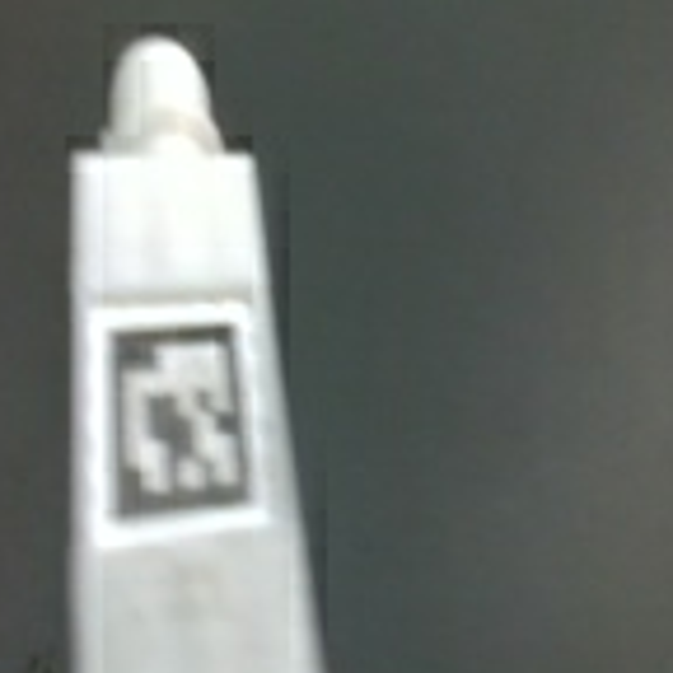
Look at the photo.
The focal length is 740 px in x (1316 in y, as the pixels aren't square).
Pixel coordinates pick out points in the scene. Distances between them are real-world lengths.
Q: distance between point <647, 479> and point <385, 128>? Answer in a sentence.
A straight line from point <647, 479> to point <385, 128> would be 8.0 cm long.

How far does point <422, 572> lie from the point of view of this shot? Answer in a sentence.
Seen from the camera, point <422, 572> lies at a depth of 14.3 cm.

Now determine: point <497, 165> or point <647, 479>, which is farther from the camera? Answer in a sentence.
In this photo, of point <497, 165> and point <647, 479>, the more distant one is point <497, 165>.

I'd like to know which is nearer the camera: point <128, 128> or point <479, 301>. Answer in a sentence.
Comparing point <128, 128> and point <479, 301>, the smaller distance from the camera belongs to point <128, 128>.

